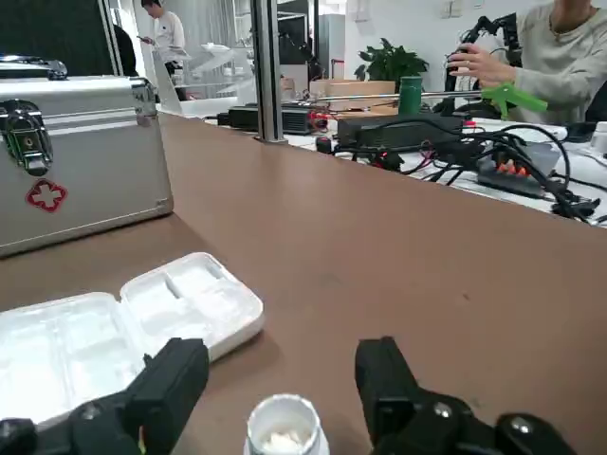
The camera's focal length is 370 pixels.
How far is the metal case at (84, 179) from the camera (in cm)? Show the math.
Actual size ~ 15.9 cm
Opposite edges: (81, 78), (86, 234)
Size in the image = sqrt((86 - 81)**2 + (234 - 78)**2) = 156 px
Distance from the camera = focal length * actual size / size in the image = 370 * 15.9 / 156 = 37.7 cm
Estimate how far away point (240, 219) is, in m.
0.436
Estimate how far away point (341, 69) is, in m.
4.633
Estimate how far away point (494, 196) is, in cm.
51.6
